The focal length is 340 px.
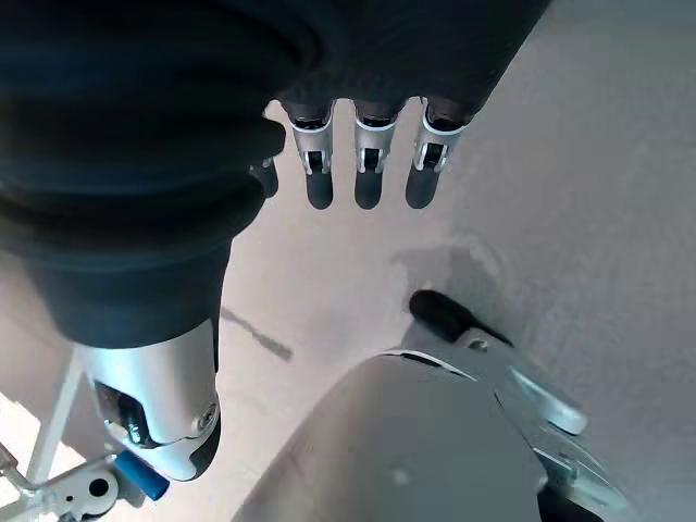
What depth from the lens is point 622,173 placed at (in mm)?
521

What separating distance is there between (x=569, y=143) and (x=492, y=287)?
9.92 inches

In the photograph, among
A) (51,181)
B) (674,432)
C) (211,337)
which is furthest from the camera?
(674,432)

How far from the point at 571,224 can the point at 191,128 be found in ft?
2.059

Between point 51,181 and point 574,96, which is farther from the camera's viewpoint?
point 574,96

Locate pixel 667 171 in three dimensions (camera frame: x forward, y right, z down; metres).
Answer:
(0.505, 0.498, -0.158)

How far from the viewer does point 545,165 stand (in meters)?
0.548

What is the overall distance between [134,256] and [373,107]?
114 millimetres

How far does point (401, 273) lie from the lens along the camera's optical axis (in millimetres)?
620

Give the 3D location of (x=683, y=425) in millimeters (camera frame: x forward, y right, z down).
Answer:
(515, 537, 226)

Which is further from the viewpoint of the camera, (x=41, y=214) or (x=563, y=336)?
(x=563, y=336)

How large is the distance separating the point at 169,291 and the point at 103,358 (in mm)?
29

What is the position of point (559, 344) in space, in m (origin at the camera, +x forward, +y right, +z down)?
(0.556, 0.368, 0.108)

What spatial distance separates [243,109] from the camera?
2.83 inches

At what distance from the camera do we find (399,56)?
0.081 m

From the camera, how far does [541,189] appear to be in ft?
1.808

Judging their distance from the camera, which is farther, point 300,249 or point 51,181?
point 300,249

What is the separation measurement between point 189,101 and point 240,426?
0.789m

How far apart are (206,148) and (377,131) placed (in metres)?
0.114

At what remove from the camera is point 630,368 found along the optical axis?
529 mm

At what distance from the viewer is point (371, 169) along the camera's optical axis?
7.49 inches

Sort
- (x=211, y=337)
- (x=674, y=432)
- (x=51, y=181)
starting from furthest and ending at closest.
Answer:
(x=674, y=432), (x=211, y=337), (x=51, y=181)

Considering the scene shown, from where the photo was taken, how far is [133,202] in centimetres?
6.7
